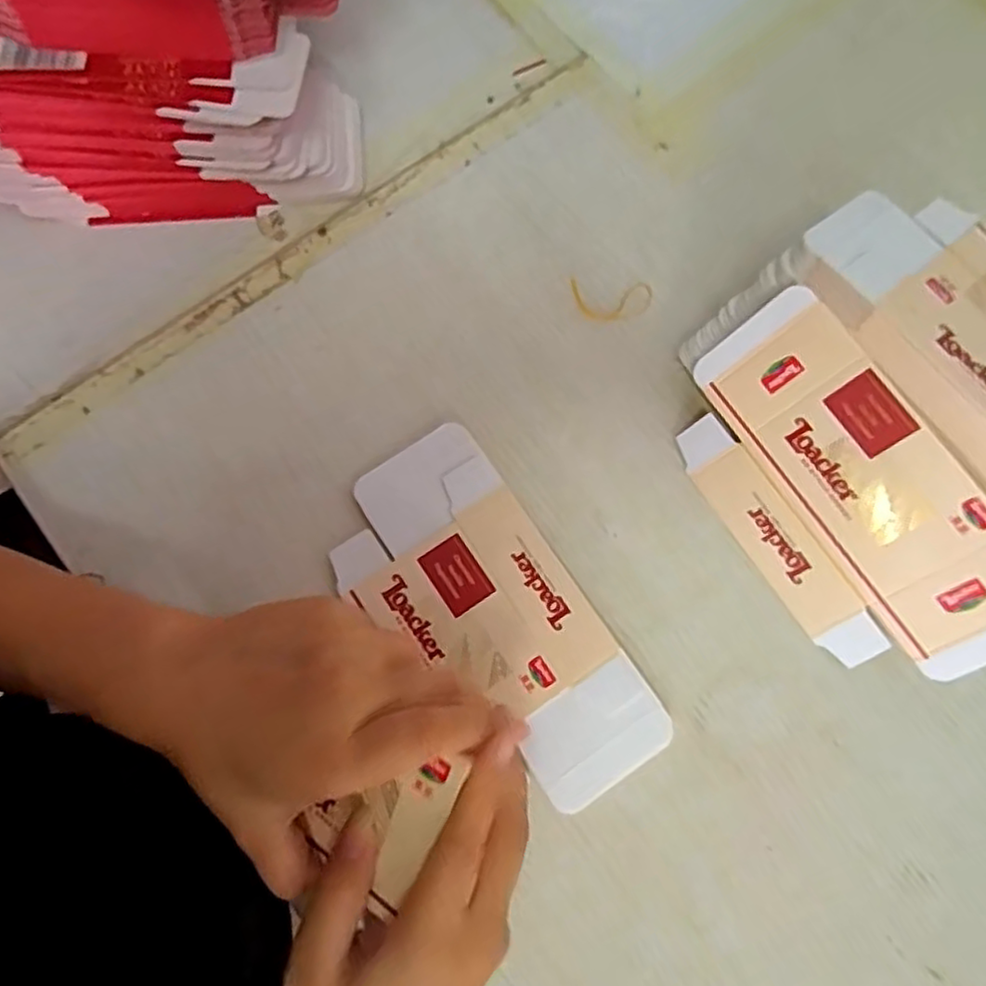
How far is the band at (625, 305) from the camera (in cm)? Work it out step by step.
Edge pixels: (570, 292), (653, 297)
Physical size ~ 4.8 cm
Size in the image = sqrt((653 - 570)**2 + (297 - 292)**2) = 83 px
Focal length ~ 660 px
Distance = focal length * physical size / size in the image = 660 * 4.8 / 83 = 38.2 cm
